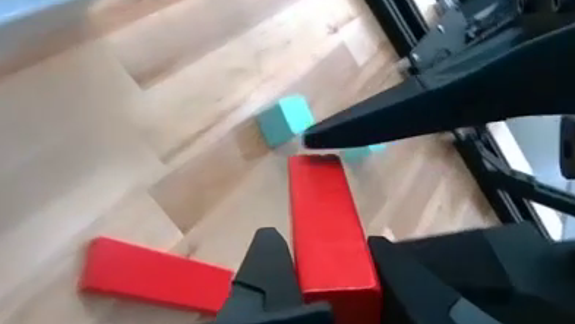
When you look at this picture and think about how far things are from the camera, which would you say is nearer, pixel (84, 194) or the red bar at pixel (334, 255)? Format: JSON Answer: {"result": "red bar at pixel (334, 255)"}
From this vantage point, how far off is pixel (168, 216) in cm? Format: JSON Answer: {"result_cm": 30.9}
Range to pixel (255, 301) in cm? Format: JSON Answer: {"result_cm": 7.2}
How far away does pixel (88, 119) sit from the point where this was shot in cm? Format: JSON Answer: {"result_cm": 29.6}
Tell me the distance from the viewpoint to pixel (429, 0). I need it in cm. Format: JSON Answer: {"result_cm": 67.5}
